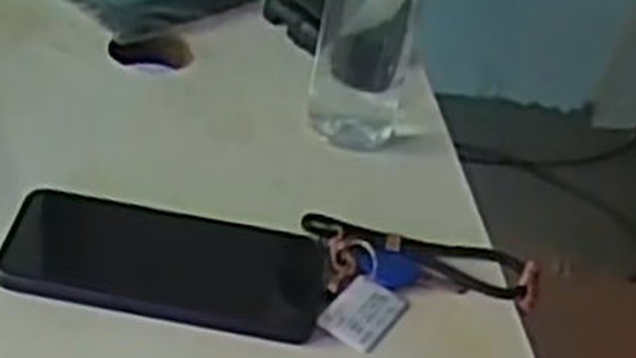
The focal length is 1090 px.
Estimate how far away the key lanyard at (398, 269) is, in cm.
58.6
